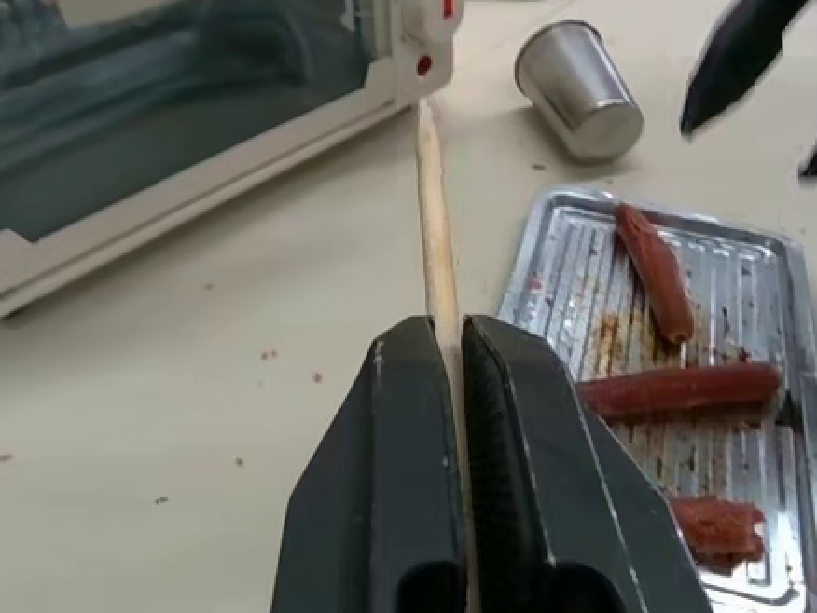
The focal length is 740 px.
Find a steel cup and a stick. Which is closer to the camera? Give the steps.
Steel cup: at (584, 95), depth ≈ 42.5 cm
Stick: at (435, 211), depth ≈ 13.7 cm
Depths: 13.7 < 42.5
Closer: stick
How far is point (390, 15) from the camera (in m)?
0.41
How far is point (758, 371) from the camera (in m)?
0.29
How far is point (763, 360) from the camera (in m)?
0.32
